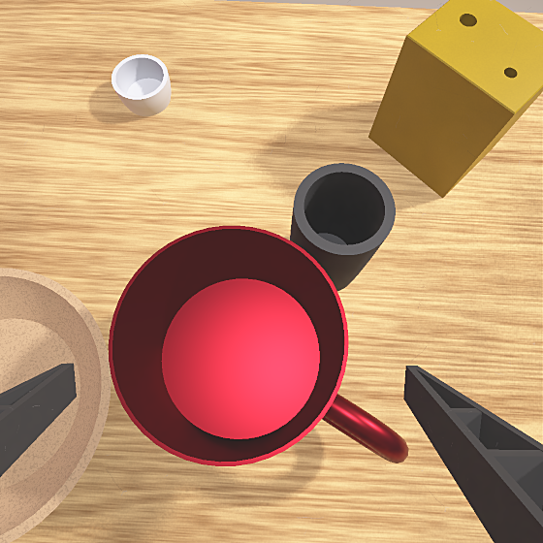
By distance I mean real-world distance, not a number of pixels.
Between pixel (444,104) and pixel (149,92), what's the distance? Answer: 7.1 inches.
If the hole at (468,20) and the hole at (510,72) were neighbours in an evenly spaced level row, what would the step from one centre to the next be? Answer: 1.3 inches.
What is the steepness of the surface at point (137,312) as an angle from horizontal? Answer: 89°.
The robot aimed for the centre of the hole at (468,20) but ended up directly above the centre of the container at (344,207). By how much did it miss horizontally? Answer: 4.4 inches.
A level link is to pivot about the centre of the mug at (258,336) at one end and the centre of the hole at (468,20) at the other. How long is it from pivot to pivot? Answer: 7.1 inches.
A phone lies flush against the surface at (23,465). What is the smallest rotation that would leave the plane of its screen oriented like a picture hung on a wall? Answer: 90°.
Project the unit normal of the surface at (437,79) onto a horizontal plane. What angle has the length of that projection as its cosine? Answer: 0°.
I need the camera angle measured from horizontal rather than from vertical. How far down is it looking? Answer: 72°.
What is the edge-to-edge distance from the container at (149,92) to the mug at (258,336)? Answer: 4.7 inches.
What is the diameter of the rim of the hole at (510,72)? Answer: 0.2 inches.
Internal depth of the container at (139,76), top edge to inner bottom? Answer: 0.6 inches.
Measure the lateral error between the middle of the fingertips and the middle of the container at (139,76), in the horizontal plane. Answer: 7.8 inches.
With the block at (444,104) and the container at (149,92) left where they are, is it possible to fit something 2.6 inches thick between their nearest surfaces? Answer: Yep.
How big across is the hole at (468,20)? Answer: 0.3 inches.
